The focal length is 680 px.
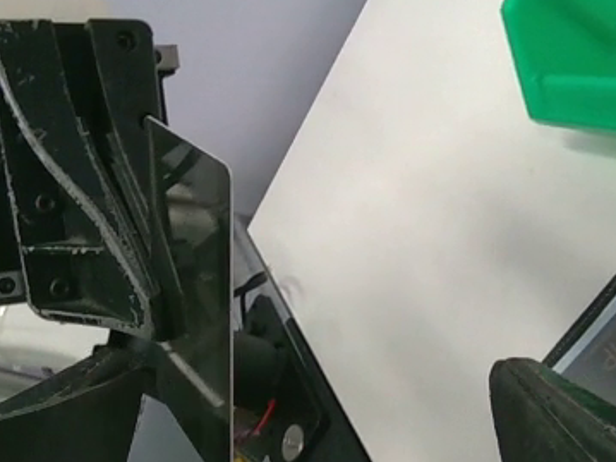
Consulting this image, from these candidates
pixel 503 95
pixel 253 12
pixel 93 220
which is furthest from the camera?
pixel 253 12

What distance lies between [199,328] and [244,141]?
647 mm

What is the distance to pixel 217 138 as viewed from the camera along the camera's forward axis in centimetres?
78.6

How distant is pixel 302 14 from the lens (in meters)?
0.756

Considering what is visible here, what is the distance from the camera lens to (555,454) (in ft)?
0.343

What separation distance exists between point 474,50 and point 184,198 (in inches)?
15.60

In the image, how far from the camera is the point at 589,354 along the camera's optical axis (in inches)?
12.19

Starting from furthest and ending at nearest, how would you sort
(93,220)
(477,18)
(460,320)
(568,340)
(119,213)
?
(477,18)
(460,320)
(568,340)
(93,220)
(119,213)

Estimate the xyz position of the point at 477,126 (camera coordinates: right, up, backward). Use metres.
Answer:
(0.117, 0.072, -0.468)

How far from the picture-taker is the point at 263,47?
29.89 inches

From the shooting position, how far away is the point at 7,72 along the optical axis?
22.2 centimetres

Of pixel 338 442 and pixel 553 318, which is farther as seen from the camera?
pixel 338 442

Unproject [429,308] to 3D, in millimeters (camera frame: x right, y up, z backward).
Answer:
(80, -51, -439)

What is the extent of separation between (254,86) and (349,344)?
1.235 feet

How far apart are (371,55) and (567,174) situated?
0.316 meters

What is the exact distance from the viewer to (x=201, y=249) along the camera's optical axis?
156mm

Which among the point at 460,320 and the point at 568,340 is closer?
the point at 568,340

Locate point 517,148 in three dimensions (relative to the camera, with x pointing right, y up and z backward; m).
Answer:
(0.131, 0.051, -0.423)

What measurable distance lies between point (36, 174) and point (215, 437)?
0.120 m

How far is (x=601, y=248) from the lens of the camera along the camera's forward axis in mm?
340

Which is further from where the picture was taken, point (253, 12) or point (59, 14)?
point (253, 12)

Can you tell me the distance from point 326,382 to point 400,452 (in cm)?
11.7

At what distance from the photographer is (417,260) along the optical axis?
46.9 centimetres
